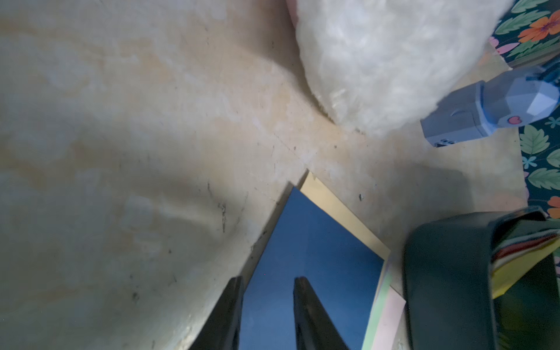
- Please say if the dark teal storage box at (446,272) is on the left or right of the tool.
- right
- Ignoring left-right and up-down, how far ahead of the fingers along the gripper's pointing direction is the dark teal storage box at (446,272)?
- 51 mm
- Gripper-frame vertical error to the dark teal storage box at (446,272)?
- 56 mm down
